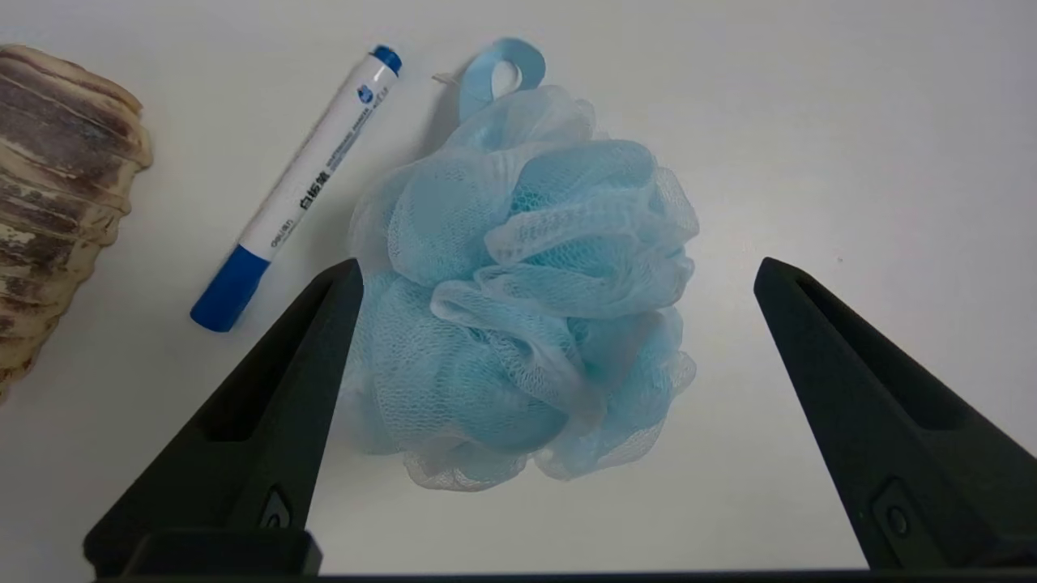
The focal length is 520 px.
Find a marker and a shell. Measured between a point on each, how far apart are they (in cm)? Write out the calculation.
Marker: at (296, 189), depth ≈ 24.6 cm
Shell: at (57, 185), depth ≈ 20.5 cm
Difference in the image plane ≈ 7.8 cm
Depth difference = 24.6 - 20.5 = 4.1 cm
Distance = sqrt(difference in the image plane^2 + depth difference^2) = sqrt(7.8^2 + 4.1^2) = 8.8 cm
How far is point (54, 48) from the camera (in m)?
0.242
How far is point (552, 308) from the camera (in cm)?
14.5
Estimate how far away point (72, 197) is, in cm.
20.9
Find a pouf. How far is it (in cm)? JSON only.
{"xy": [519, 284], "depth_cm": 14.5}
